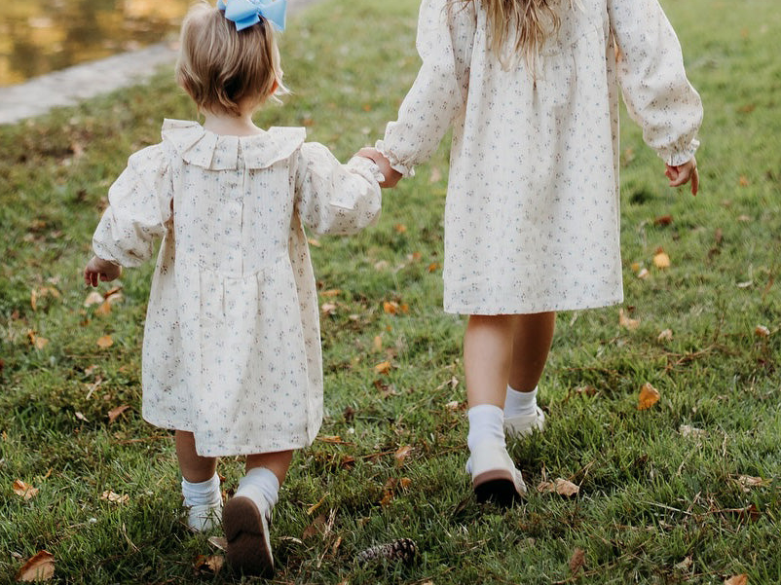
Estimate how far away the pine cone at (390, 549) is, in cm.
251.6
